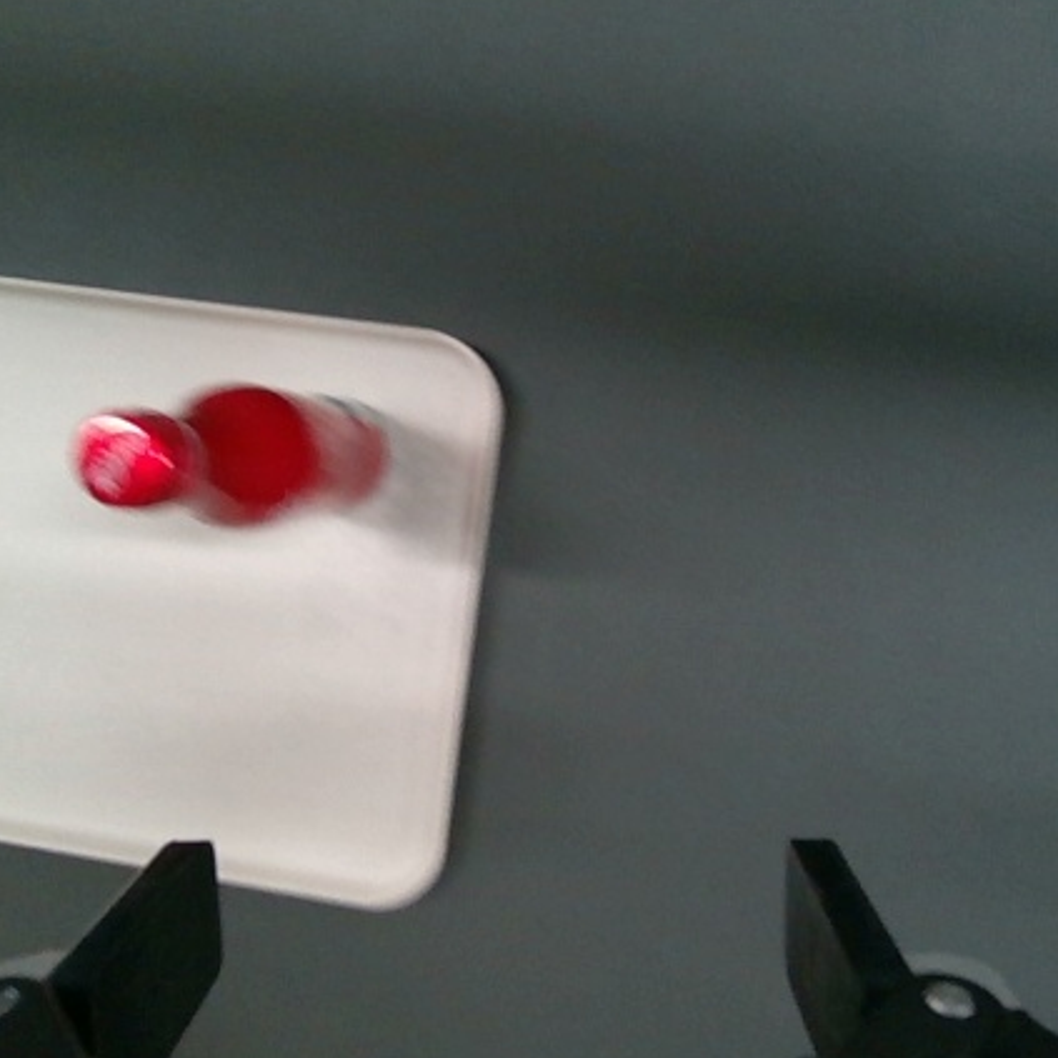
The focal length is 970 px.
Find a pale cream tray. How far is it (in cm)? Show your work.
Location: (43, 654)
Edge pixels: (54, 852), (129, 296)
Size in pixels = sqrt((129 - 54)^2 + (852 - 296)^2) = 561 px
Real size: about 27.0 cm
Depth = focal length * real size / size in pixels = 970 * 27.0 / 561 = 46.7 cm
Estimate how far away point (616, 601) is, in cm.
44.3
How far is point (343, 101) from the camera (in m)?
0.436
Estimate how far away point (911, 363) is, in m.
0.429
